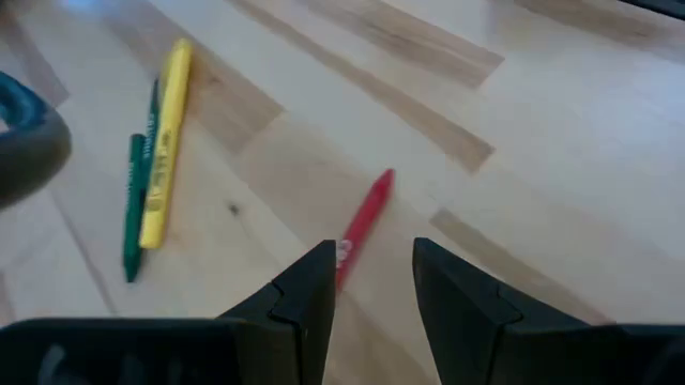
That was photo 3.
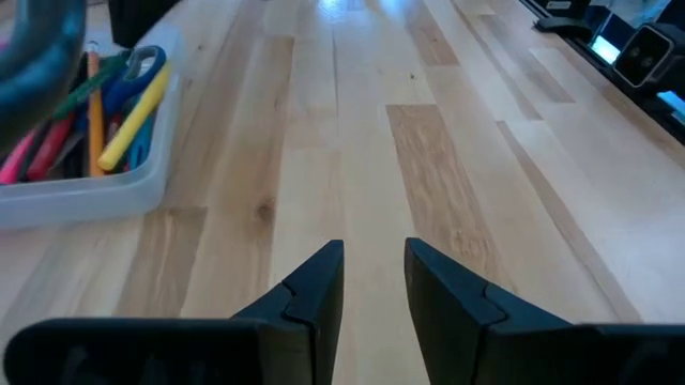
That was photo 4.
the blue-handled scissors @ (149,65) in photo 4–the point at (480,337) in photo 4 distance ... 0.340 m.
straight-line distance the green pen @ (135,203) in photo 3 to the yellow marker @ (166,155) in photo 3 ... 0.030 m.
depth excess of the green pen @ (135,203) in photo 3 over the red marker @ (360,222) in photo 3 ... 0.034 m.
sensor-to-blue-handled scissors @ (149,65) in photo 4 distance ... 0.301 m.
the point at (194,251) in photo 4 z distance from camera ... 0.200 m.
